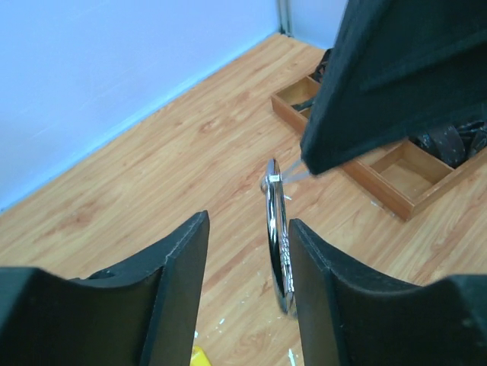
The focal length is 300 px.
The photo places the wooden compartment tray @ x=405, y=177 at a depth of 48 cm.
To bring the tool in line with the wooden compartment tray @ x=405, y=177, nudge it right.
